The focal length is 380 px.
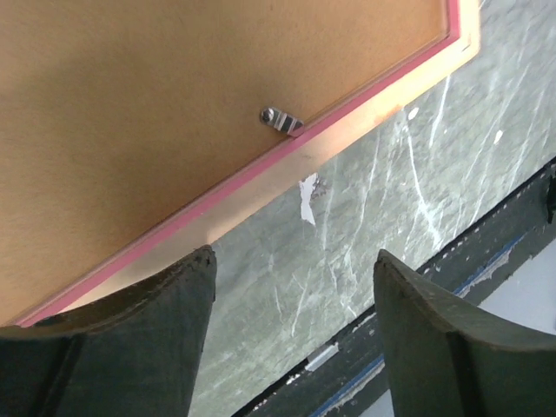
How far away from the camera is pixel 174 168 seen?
0.495 ft

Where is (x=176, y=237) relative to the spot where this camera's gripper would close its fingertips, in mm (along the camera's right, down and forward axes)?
(-47, -7, 5)

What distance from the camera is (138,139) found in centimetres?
14.0

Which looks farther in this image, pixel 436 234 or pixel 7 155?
pixel 436 234

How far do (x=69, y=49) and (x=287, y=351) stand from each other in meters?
0.209

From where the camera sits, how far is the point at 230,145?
0.158 metres

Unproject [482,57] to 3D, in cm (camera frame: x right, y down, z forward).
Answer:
(13.2, -9.7, 23.0)

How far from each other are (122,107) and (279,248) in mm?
110

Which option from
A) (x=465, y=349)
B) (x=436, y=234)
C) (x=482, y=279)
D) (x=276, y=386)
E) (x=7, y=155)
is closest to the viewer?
(x=465, y=349)

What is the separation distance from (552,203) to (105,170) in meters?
0.417

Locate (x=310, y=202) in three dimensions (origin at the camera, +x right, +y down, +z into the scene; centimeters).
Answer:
(1.8, -0.3, 20.7)

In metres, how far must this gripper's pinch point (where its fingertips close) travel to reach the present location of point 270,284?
0.075

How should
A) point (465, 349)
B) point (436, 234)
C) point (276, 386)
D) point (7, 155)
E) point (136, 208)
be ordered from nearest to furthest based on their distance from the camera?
point (465, 349) < point (7, 155) < point (136, 208) < point (276, 386) < point (436, 234)

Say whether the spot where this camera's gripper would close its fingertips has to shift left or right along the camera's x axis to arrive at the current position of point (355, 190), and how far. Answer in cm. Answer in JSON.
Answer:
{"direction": "right", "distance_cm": 4.0}

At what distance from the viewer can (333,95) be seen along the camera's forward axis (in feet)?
0.566

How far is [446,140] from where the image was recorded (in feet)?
0.806

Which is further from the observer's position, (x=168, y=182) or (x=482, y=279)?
(x=482, y=279)

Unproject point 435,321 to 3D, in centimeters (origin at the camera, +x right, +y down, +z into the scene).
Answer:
(3.3, 2.4, 7.7)

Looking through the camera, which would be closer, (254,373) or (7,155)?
(7,155)

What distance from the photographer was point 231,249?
19.4 centimetres

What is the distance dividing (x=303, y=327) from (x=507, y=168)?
220 mm

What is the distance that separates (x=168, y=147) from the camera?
0.146 m

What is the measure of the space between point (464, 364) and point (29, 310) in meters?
0.151

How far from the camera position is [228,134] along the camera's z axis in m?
0.156

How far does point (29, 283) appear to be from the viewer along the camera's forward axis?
0.142 metres

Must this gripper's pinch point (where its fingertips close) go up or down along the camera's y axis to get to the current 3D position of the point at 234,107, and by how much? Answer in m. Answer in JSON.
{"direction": "up", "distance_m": 0.059}
